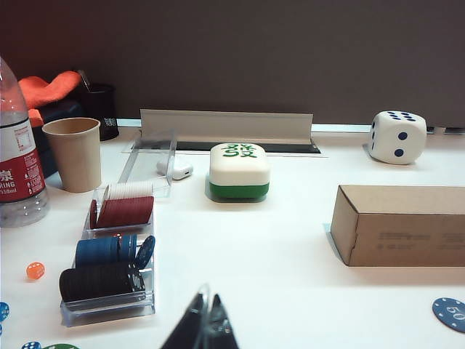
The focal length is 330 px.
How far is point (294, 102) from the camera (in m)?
0.729
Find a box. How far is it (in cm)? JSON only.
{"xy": [385, 225], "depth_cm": 33.8}
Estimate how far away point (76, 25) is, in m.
0.640
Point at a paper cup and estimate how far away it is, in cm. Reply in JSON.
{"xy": [73, 138], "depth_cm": 43.6}
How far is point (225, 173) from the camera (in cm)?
44.7
